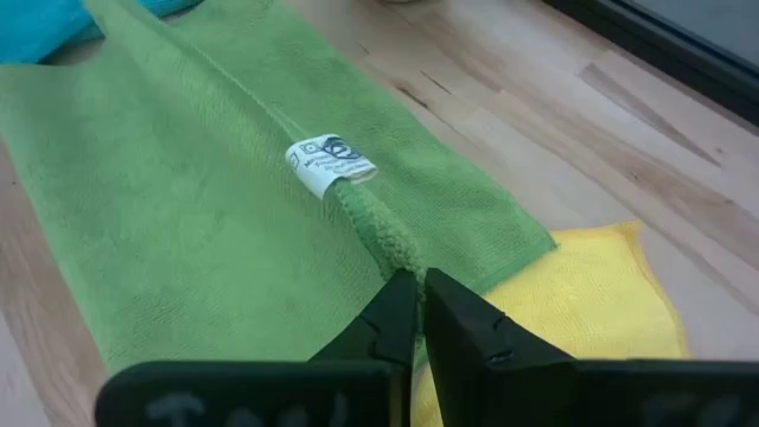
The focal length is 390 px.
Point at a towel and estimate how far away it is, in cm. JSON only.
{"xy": [40, 23], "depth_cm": 25.7}
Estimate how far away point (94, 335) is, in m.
0.18
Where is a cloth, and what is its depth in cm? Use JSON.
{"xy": [586, 300], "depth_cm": 19.0}
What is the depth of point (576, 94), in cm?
25.7
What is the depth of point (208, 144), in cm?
22.6
